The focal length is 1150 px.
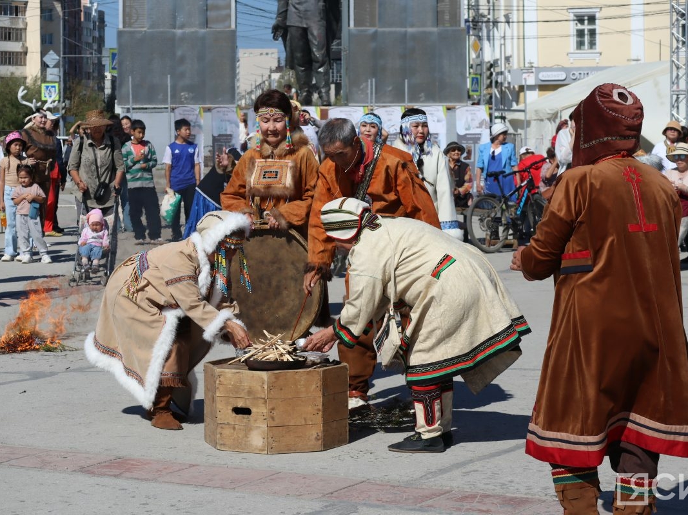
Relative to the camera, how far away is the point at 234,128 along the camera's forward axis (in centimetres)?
2743

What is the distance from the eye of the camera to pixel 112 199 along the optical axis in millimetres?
13701

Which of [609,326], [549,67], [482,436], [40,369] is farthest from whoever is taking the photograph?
[549,67]

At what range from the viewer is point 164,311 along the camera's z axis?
6.56m

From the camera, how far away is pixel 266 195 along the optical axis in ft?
26.4

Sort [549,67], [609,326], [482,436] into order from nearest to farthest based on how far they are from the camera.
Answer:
[609,326] → [482,436] → [549,67]

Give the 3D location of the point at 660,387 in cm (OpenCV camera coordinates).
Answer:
(116, 48, 419)

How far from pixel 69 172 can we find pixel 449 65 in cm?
1705

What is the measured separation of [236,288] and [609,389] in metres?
4.09

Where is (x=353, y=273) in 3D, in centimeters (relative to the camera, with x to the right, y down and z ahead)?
(5, 8, 576)

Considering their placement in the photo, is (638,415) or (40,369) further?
(40,369)

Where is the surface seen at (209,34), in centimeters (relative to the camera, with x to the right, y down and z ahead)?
(-341, -568, 2920)

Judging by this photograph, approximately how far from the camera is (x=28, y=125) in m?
17.6

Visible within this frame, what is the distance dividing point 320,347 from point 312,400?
30 cm

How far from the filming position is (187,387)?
6964mm

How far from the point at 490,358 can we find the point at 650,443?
1.72 m

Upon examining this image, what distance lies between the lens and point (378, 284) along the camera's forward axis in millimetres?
5722

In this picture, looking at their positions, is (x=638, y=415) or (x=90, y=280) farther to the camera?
(x=90, y=280)

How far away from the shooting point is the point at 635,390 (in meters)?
4.24

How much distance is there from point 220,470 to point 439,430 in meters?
1.18

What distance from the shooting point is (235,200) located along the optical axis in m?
8.20

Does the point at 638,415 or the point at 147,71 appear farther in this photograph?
the point at 147,71

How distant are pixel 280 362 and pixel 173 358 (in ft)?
2.89
